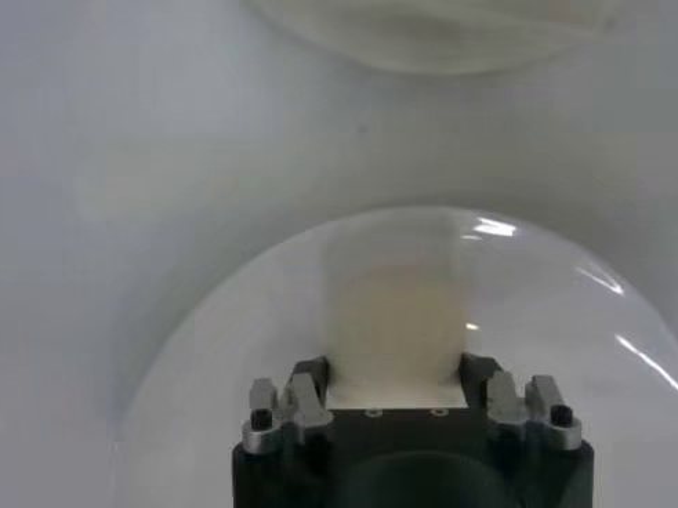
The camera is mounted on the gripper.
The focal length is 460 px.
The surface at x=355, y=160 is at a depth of 24.6cm.
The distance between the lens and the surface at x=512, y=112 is 24.6cm.
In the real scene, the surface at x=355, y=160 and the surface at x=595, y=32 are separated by 15.4cm, point to point.
